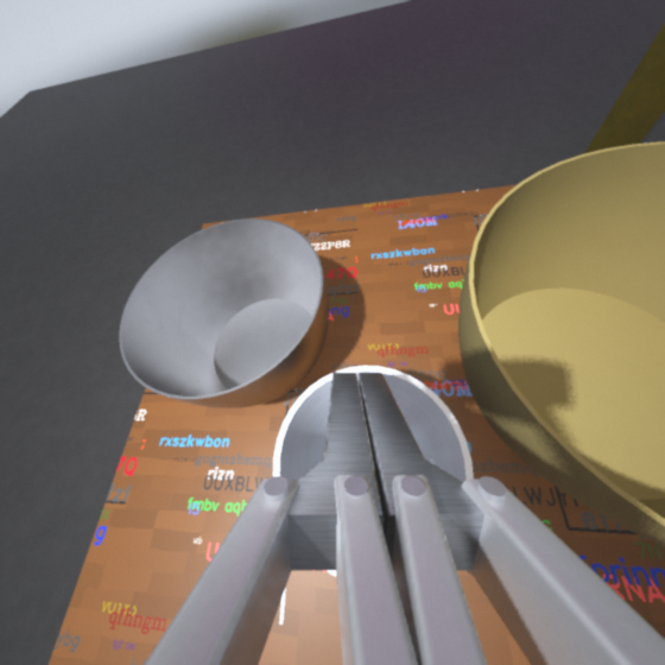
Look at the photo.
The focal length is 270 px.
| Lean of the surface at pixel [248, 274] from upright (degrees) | 17° |
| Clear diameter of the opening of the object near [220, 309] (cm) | 14.5 centimetres |
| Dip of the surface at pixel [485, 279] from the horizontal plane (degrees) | 74° |
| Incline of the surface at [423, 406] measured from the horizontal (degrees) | 81° |
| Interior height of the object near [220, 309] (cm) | 8.4 centimetres |
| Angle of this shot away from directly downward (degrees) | 29° |
